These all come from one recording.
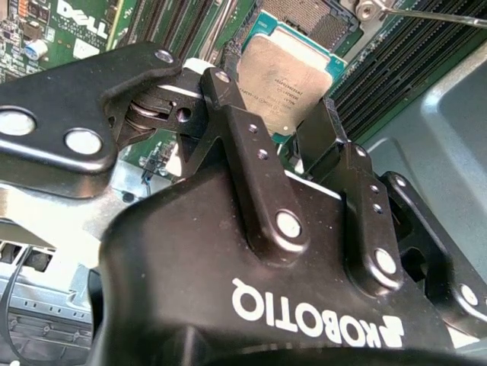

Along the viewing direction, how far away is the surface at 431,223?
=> 9.5 centimeters
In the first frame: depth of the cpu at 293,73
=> 12.3 centimeters
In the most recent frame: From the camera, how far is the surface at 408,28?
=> 15.7 centimeters
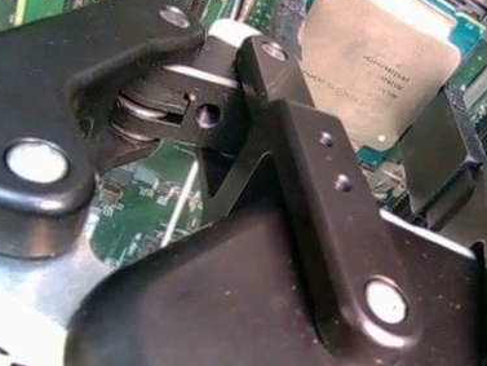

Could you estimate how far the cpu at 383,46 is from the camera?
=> 13.5 centimeters
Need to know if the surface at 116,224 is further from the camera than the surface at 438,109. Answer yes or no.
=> yes
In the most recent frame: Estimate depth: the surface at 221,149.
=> 11.1 centimeters
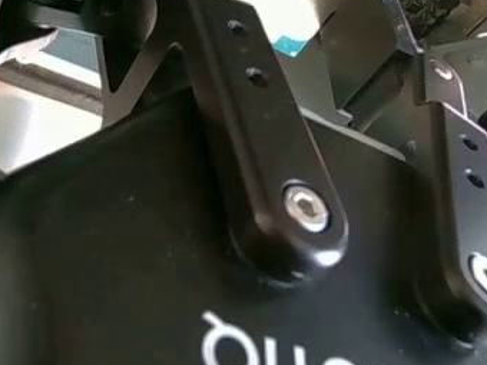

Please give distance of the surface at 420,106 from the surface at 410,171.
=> 1.7 centimeters
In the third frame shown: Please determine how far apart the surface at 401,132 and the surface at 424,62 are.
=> 1.9 centimeters
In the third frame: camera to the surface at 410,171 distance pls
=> 8.8 centimeters
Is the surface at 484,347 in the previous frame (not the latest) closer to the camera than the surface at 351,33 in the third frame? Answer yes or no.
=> yes
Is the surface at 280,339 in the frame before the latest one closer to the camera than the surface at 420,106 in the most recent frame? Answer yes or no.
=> yes
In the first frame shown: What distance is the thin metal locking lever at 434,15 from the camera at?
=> 12.3 centimeters
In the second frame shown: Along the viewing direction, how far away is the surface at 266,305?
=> 6.1 centimeters
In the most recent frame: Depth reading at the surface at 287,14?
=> 14.2 centimeters
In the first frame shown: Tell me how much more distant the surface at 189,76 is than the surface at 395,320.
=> 4.1 centimeters
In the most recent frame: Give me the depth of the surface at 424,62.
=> 11.0 centimeters
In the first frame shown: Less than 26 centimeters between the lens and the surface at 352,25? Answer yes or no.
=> yes
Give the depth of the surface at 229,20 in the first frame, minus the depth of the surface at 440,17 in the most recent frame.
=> -18.6 centimeters
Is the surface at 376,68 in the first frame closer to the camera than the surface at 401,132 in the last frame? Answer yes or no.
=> no
